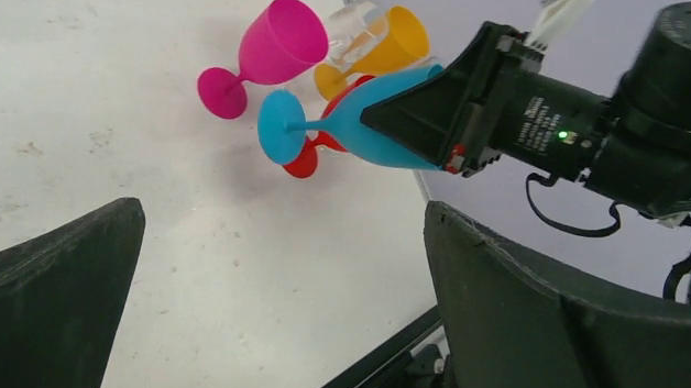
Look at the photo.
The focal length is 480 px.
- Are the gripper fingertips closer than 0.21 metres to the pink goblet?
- No
